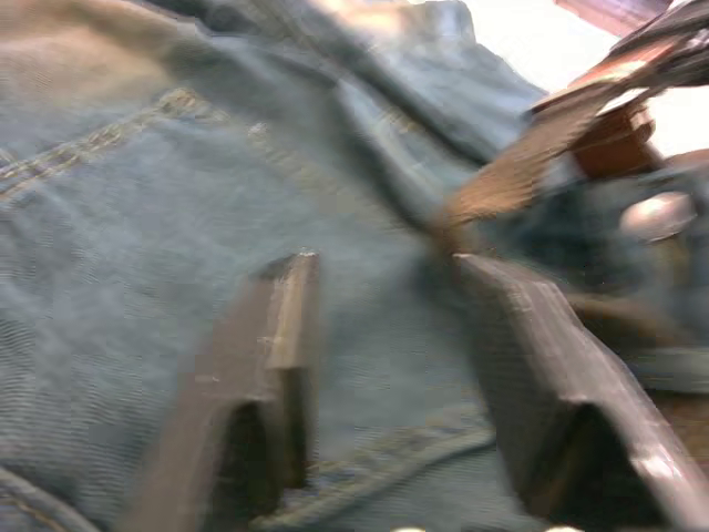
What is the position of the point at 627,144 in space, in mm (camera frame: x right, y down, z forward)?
(110, -48, 171)

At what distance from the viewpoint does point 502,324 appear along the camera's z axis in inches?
2.86

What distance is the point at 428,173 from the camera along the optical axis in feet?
0.637

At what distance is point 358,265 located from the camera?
0.153 m

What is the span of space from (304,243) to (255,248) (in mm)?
18

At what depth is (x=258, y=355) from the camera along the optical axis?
6.5cm

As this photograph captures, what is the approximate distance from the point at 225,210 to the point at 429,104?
13.0 centimetres

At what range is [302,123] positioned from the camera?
195mm

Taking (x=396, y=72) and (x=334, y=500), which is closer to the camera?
(x=334, y=500)

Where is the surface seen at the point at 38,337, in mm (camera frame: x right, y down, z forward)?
(-76, 17, 104)

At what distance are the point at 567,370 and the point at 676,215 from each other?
0.503ft

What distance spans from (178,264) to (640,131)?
0.177m

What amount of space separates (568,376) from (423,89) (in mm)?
212

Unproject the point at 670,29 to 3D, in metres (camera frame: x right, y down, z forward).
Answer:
(0.118, -0.087, 0.159)

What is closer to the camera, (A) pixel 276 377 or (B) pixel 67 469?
(A) pixel 276 377

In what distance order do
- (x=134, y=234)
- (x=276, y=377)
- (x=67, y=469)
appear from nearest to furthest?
(x=276, y=377) < (x=67, y=469) < (x=134, y=234)

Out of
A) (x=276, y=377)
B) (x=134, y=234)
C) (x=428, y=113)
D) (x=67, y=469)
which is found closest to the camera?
(x=276, y=377)

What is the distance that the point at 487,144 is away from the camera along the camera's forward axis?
0.226 metres

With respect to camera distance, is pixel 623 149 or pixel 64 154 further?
pixel 623 149

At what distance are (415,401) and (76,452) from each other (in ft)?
0.275

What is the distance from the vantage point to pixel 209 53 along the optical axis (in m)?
0.197

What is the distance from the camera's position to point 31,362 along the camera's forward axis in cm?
10.0

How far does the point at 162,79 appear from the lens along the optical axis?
0.183m
